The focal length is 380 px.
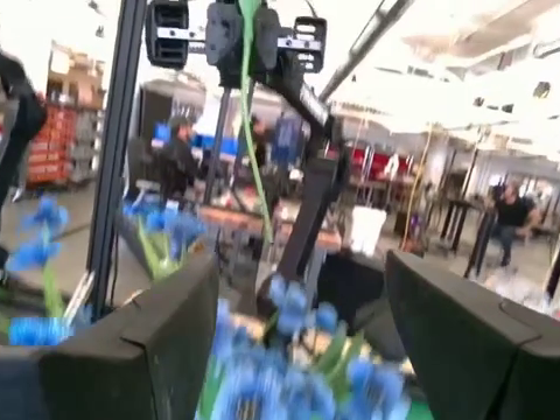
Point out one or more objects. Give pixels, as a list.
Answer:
- thin stem (251, 149)
- blue flowers (253, 383)

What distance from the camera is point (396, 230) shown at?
494.4cm

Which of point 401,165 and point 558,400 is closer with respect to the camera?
point 558,400

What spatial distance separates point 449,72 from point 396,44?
28.61 inches

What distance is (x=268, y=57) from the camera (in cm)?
37.0

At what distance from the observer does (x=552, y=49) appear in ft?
12.22

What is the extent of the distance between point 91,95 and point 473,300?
552.3 cm

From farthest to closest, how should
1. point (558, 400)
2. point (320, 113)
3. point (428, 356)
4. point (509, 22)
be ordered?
point (509, 22)
point (320, 113)
point (428, 356)
point (558, 400)

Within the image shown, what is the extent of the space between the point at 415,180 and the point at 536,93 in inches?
62.15

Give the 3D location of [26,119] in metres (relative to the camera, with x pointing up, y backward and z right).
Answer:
(0.140, -0.561, -0.392)

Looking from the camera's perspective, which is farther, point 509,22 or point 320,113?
point 509,22

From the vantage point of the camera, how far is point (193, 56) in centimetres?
38.9

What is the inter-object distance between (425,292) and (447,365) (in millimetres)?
15

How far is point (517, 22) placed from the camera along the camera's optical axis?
3.69 metres

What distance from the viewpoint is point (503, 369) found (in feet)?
0.20

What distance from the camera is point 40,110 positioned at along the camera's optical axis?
0.58 meters

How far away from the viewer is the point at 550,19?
3.53m

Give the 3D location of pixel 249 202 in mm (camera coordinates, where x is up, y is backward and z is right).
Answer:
(47, -2263, -188)
